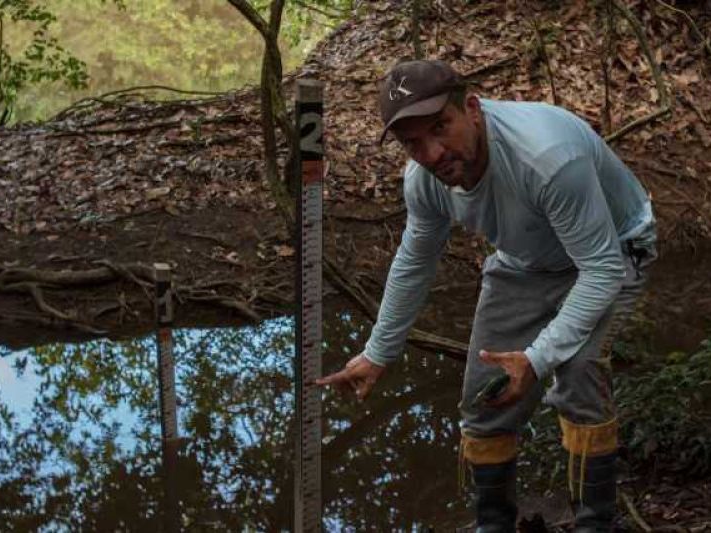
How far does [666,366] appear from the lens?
5.74 metres

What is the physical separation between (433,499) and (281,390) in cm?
174

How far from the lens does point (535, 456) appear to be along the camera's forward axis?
5726 mm

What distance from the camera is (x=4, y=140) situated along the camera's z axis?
11.0 meters

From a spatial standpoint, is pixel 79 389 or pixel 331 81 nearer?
pixel 79 389

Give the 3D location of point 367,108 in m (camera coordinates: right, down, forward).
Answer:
(0.12, -1.62, 11.23)

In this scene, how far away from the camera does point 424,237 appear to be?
3650 mm

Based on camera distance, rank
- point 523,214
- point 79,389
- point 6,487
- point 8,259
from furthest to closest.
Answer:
point 8,259
point 79,389
point 6,487
point 523,214

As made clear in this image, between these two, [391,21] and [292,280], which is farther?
[391,21]

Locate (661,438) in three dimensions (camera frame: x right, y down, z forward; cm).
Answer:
(142, 80, 508)

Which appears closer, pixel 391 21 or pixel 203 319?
pixel 203 319

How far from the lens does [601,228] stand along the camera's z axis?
3.15 metres

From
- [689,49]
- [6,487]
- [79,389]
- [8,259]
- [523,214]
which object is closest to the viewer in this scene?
[523,214]

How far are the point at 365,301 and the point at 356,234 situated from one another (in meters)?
2.80

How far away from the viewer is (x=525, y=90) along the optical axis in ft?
36.9

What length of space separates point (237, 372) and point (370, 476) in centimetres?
176

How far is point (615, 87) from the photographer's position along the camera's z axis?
11.2 meters

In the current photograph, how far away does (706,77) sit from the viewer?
11.4 metres

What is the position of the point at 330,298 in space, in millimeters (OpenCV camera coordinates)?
(-197, 253, 8649)

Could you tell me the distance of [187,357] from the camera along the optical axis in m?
7.79

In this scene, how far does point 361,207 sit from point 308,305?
588cm

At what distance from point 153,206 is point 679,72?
5629mm

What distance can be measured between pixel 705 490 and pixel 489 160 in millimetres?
2153
